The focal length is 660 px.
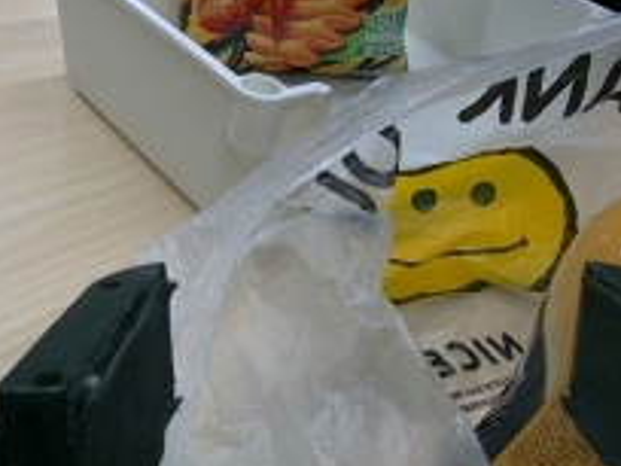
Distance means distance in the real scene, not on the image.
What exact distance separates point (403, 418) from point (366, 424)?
1.0cm

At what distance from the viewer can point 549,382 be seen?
0.469ft

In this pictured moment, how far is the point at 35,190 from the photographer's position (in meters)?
0.300

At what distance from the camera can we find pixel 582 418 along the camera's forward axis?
9.6 cm

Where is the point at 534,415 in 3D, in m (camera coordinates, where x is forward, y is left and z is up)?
(0.150, -0.052, -0.042)

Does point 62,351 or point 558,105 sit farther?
point 558,105

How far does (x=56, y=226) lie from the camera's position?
0.284 meters

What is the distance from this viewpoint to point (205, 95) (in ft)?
0.856

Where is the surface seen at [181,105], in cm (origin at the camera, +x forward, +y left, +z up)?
(27.9, 5.4, 5.3)

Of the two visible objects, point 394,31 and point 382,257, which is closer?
point 382,257

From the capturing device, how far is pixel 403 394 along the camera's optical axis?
0.179m

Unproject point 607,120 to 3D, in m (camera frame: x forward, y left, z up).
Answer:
(0.269, -0.121, 0.046)

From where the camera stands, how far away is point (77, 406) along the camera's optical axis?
2.62 inches

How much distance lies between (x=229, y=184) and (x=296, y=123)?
4.3 centimetres

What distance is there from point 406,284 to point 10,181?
0.603 ft

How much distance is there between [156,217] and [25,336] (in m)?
0.085

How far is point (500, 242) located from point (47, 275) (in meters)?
0.194

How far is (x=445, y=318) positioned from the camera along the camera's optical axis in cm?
28.7

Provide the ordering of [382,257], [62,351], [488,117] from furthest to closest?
1. [488,117]
2. [382,257]
3. [62,351]

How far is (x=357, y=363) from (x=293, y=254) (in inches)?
1.48

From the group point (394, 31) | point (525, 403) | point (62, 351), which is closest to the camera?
point (62, 351)

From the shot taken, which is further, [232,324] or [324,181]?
[324,181]

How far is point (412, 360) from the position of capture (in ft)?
0.587
